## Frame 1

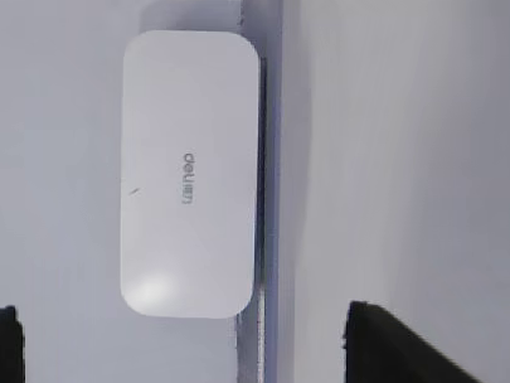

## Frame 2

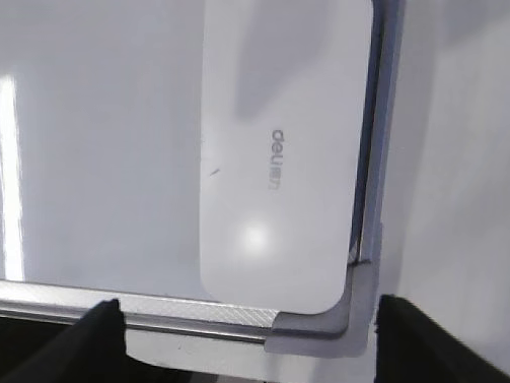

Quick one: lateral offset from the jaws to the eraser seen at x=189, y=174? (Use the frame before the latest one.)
Right: 0.6cm.
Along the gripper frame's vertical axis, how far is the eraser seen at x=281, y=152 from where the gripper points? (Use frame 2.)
Up: 1.9cm.
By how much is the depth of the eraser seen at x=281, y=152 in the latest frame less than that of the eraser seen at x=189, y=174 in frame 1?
8.6cm.
